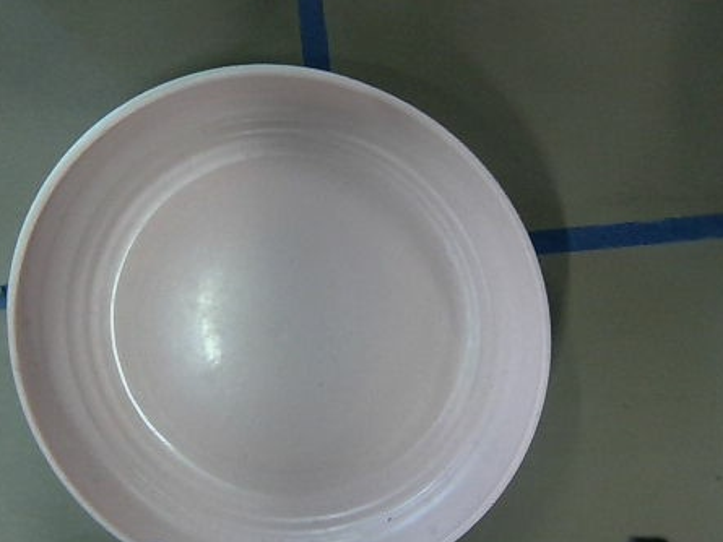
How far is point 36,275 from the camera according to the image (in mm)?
279

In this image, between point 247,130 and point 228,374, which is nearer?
point 247,130

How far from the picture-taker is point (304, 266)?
29.8cm

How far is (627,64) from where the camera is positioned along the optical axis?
0.29 metres

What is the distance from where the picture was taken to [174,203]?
290 mm

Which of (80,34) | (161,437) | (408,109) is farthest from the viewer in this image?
(161,437)

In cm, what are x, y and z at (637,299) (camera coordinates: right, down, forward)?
(11.1, 1.2, 30.8)

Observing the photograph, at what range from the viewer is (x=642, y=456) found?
0.32 meters

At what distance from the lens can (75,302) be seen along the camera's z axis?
29.2cm

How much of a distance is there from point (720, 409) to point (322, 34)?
22.2 centimetres

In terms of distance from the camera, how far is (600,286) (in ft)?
1.01

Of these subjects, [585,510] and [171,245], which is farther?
[585,510]

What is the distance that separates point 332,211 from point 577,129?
10.0 centimetres

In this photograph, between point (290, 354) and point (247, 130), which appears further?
point (290, 354)

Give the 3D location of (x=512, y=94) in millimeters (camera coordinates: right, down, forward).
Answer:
(58, -67, 292)

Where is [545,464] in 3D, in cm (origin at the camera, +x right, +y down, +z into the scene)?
(7.8, 8.3, 32.2)

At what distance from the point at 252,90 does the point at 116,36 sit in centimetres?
6.4

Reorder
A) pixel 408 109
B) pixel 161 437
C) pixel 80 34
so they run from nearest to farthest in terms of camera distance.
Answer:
pixel 408 109 → pixel 80 34 → pixel 161 437

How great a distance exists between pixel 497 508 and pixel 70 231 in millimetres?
211

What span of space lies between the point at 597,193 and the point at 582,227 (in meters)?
0.01

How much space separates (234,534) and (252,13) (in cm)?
20.8

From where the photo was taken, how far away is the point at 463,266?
0.966ft

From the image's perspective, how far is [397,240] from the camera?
0.968 ft
